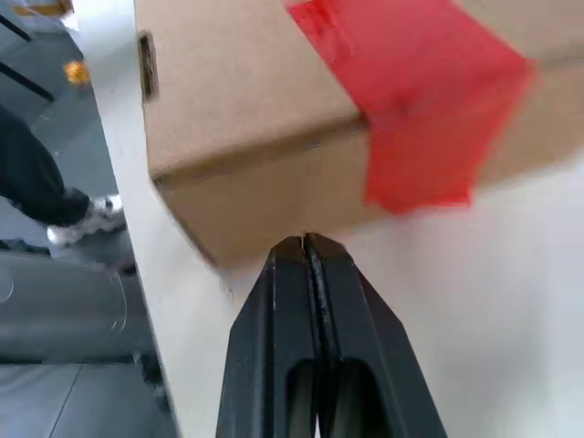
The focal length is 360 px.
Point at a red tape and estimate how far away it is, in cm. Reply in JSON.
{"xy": [411, 101], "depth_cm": 9.3}
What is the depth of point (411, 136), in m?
0.100
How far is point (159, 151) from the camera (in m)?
0.094
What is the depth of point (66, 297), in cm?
34.8
